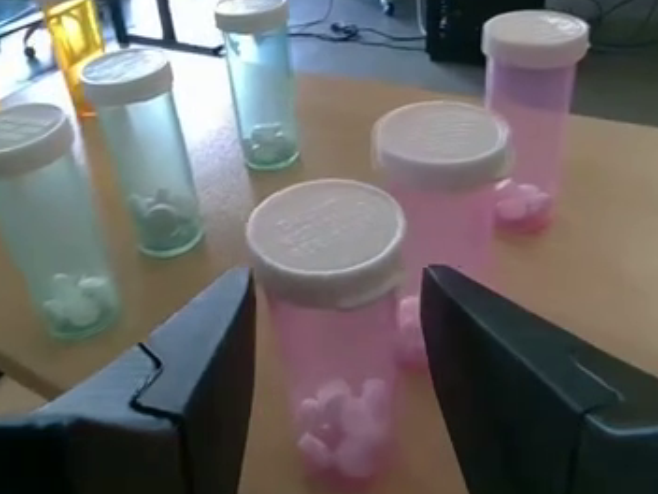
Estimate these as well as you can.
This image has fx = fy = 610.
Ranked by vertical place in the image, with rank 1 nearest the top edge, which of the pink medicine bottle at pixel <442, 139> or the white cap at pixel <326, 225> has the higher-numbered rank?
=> the white cap
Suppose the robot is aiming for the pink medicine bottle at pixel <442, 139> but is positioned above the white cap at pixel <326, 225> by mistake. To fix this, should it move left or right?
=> right
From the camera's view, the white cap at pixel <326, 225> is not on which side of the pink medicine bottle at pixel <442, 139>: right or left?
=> right
